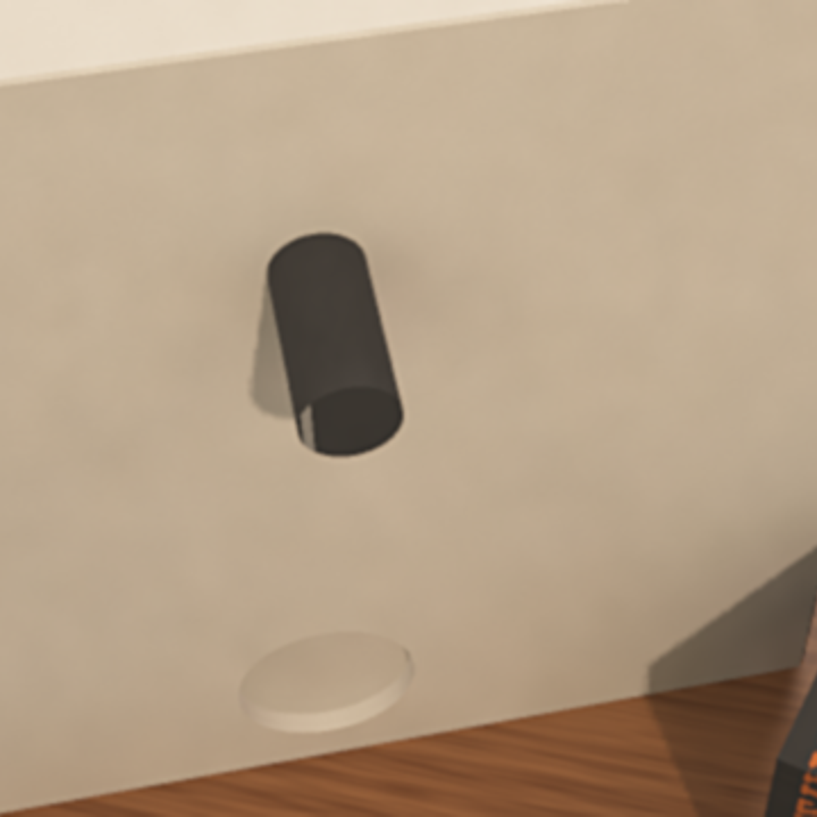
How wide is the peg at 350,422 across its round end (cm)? 1.2
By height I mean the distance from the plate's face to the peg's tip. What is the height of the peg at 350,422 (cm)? 2.5
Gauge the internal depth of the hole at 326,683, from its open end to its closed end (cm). 0.3
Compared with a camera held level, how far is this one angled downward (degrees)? 50
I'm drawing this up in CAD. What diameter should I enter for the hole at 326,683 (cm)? 2.8
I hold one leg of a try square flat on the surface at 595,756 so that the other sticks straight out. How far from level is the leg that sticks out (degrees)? 90
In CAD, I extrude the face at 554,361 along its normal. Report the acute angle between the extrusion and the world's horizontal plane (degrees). 0
